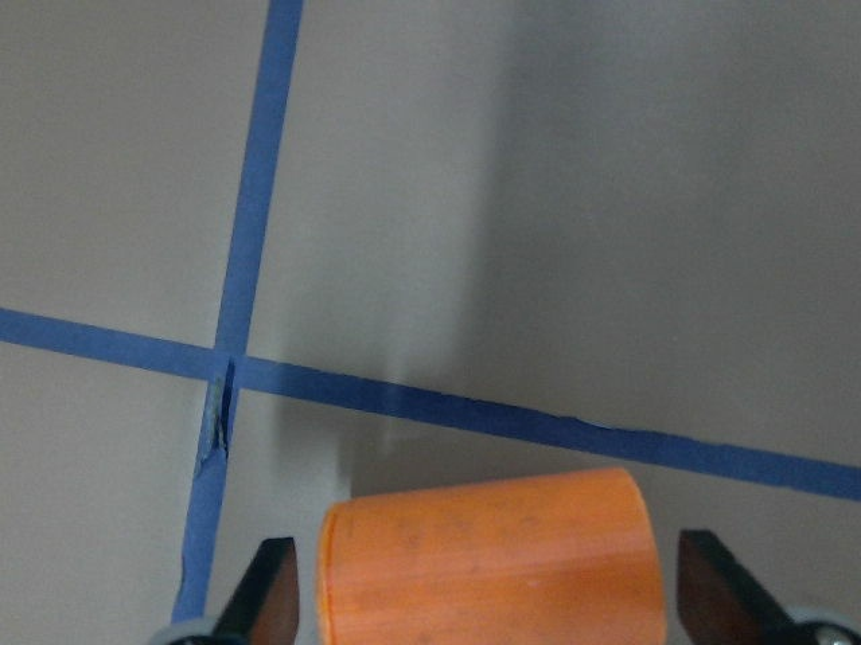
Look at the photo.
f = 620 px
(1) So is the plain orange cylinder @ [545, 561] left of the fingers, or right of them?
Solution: right
